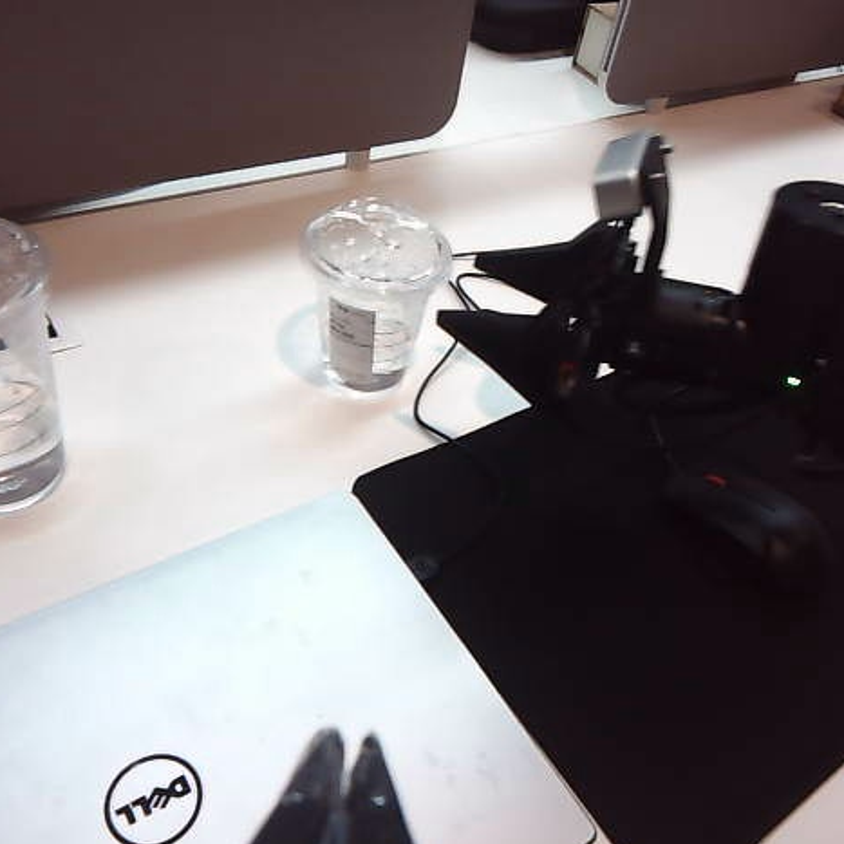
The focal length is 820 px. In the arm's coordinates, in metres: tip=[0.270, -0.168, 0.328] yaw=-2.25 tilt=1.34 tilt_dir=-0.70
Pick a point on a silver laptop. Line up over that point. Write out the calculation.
Silver laptop: at (51, 725)
Spot straight below the gripper: below the picture
Gap right in the picture ≈ -0.136 m
Gap up in the picture ≈ 0.140 m
Picture right, in the arm's axes = (cos(yaw), sin(yaw)) = (cos(-2.25), sin(-2.25)) = (-0.628, -0.778)
Picture up, in the arm's axes = (-sin(yaw), cos(yaw)) = (0.778, -0.628)
Move = gap right × picture right + gap up × picture up = -0.136 × (-0.628, -0.778) + 0.140 × (0.778, -0.628) = (0.194, 0.018) m
New position = tip + move = (0.270, -0.168) + (0.194, 0.018) = (0.464, -0.150) m
Length of the move = √(0.194² + 0.018²) = 0.195 m
Lined up to begin with (within 0.02 m)? 0.195 ≥ 0.02, so no
